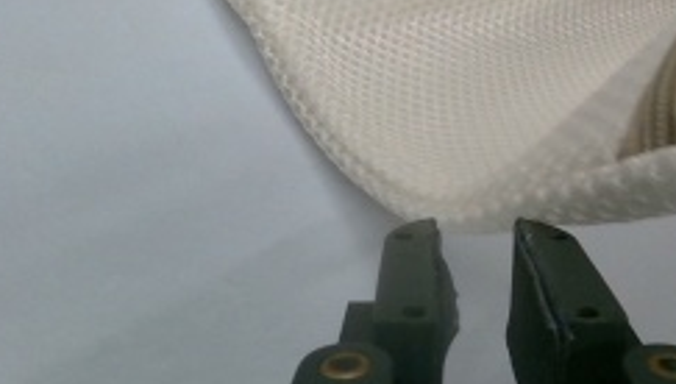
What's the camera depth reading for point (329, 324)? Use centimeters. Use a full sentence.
The scene depth at point (329, 324) is 14.8 cm.
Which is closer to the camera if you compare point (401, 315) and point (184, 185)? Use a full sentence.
Of point (401, 315) and point (184, 185), nearest the camera position is point (401, 315).
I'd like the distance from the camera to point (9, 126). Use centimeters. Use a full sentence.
Point (9, 126) appears at a camera distance of 17.0 cm.
